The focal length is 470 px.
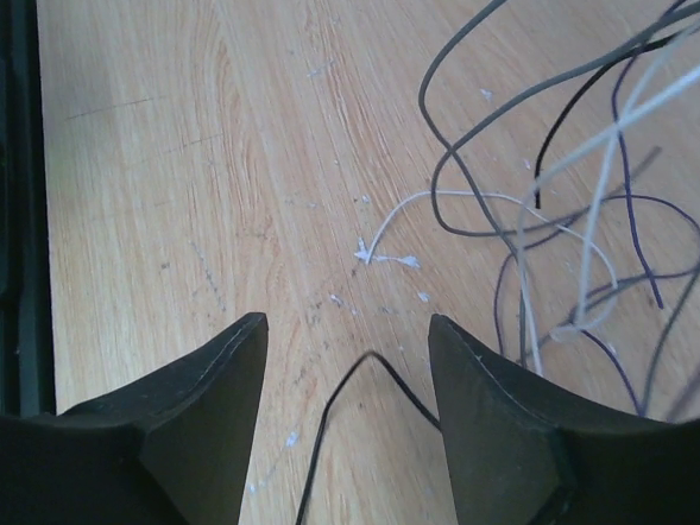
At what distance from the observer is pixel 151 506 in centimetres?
6.5

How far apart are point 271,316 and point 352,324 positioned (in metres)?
0.046

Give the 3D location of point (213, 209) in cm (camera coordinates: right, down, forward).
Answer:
(-8.7, -3.4, 29.9)

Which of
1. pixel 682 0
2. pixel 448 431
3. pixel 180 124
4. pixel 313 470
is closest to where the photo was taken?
pixel 448 431

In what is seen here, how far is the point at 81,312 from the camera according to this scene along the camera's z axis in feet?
0.883

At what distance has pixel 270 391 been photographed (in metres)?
0.249

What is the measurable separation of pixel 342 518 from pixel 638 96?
35.2 cm

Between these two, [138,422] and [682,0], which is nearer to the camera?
[138,422]

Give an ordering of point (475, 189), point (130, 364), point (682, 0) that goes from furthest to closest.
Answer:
point (682, 0)
point (475, 189)
point (130, 364)

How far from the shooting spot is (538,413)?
72 millimetres

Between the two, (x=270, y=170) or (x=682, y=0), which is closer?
(x=270, y=170)

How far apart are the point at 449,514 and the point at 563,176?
0.731 ft

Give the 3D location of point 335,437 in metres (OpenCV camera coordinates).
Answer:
(-0.007, 0.090, 0.238)

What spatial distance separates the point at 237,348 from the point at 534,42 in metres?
0.367

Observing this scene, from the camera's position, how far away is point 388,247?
287 millimetres

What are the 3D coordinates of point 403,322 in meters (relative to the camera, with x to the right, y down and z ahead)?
(0.031, 0.034, 0.266)

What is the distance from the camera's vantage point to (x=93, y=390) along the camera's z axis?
0.250 metres

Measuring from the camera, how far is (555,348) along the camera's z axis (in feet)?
0.848

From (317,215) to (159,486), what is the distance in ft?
0.782

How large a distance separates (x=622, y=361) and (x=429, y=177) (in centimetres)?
15.9

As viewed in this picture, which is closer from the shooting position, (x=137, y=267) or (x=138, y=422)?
(x=138, y=422)

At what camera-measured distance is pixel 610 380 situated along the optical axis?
25.0cm

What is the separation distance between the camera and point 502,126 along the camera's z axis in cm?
32.9
